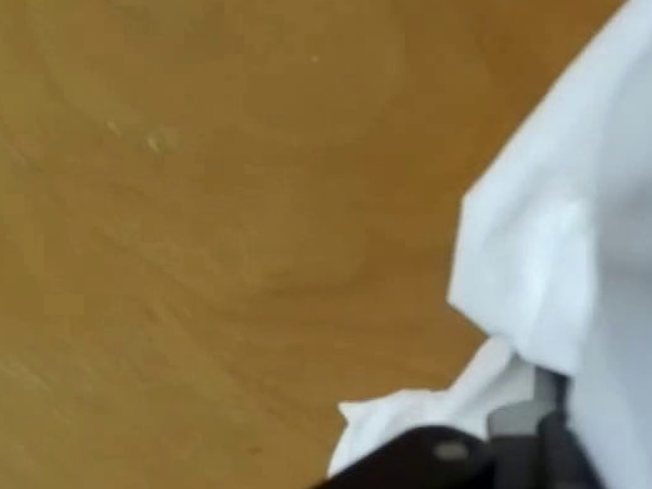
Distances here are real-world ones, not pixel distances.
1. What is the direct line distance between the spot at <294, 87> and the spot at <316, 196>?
about 2.7 cm
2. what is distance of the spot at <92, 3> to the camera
about 19.0 cm
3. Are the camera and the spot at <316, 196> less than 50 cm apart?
yep
